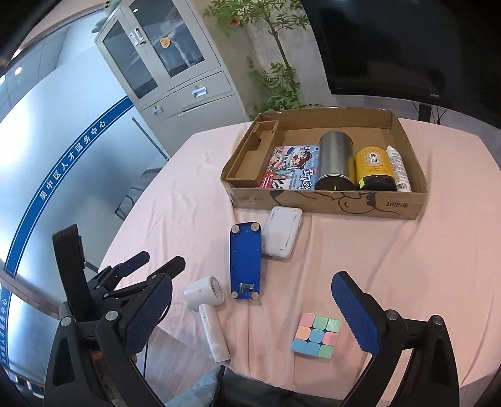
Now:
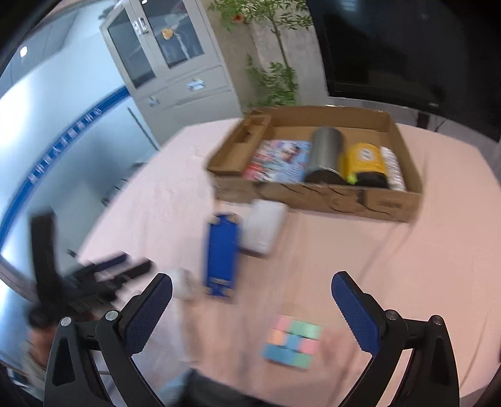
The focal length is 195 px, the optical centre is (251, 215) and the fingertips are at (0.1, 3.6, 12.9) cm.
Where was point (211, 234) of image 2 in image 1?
[232, 241]
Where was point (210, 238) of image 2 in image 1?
[232, 246]
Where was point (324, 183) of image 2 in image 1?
[335, 188]
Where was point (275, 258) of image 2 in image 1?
[294, 261]
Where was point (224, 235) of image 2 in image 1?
[246, 243]
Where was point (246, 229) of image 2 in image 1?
[266, 235]
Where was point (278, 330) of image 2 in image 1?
[301, 326]
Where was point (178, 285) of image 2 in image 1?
[206, 292]
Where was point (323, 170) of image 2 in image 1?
[333, 176]
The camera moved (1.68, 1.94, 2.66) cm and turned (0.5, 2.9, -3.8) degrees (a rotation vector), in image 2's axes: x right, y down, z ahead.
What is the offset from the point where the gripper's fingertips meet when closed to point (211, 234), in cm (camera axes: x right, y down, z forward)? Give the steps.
Same point in image 1: (232, 241)
Lens distortion: too large to triangulate
Depth by eye ≈ 33.0 cm
Right of the camera = (x - centre x) × depth / focal length = (211 - 251) × 33.0 / 195 = -6.8 cm
Down from the camera = (y - centre y) × depth / focal length = (234 - 215) × 33.0 / 195 = 3.2 cm
Offset = (right, down, depth) - fingertips = (-6.8, 3.2, 33.0) - (0.1, 3.6, 12.9) = (-6.9, -0.4, 20.1) cm
Between the fingers? no
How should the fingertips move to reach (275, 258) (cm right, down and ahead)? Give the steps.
Same point in image 1: (294, 261)
Lens distortion: small
Corrected for the turn = (294, 261) rotated by (-0.5, -2.9, 3.8) degrees = (281, 265)
Parallax in y = 265 - 258 = 7 px, too small to triangulate
Depth by eye ≈ 33.3 cm
Right of the camera ≈ 4.2 cm
Down from the camera ≈ 7.6 cm
Offset = (right, down, depth) - fingertips = (4.2, 7.6, 33.3) - (0.1, 3.6, 12.9) = (4.1, 4.0, 20.4) cm
Between the fingers? no
